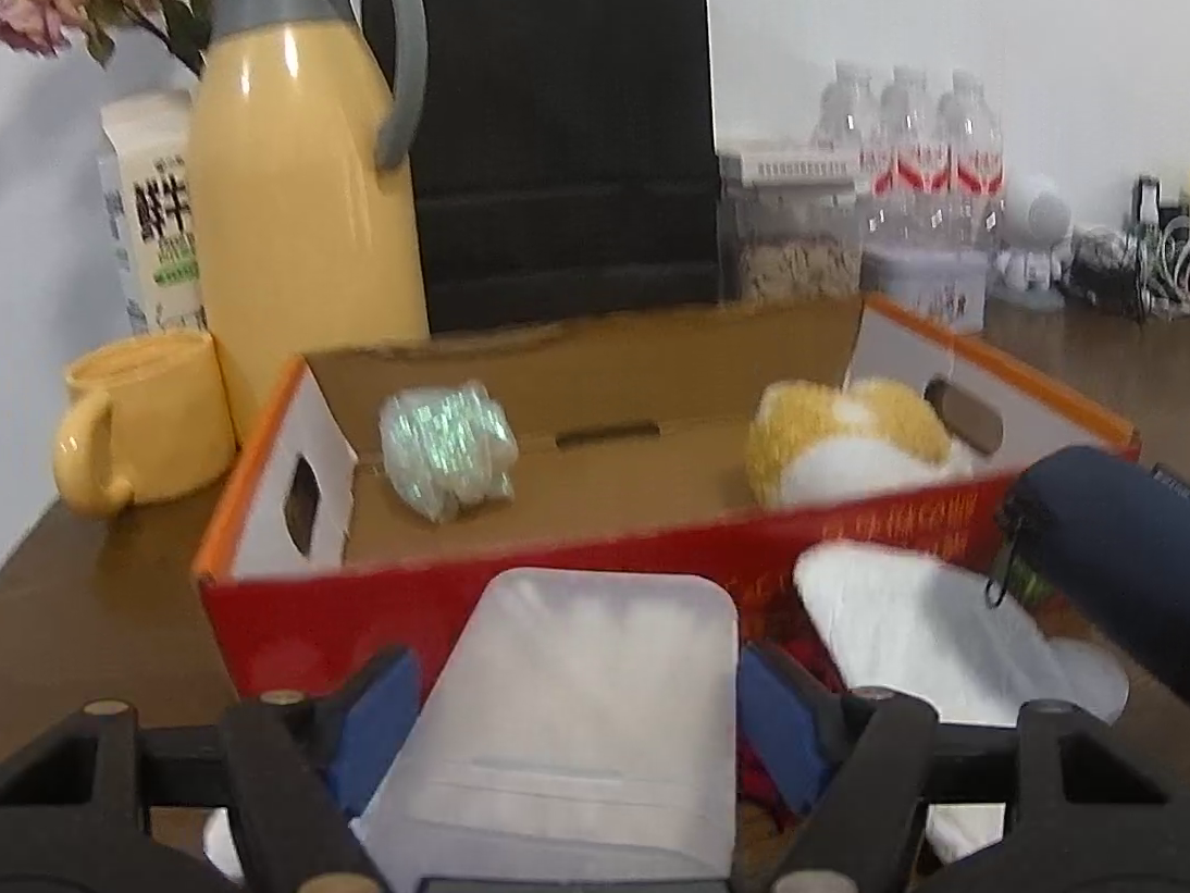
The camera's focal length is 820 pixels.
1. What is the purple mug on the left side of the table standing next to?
The mug is yellow rather than purple, and it stands next to a large jug.
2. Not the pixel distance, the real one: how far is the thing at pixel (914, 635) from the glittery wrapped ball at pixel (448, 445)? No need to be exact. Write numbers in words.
nine inches
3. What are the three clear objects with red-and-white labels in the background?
Plastic bottles
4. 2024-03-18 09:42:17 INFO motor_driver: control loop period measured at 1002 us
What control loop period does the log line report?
The log line reports a control loop period of 1002 us.
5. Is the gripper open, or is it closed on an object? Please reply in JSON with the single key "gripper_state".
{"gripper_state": "closed on an object"}
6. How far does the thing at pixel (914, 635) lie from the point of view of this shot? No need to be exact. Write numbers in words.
eight inches
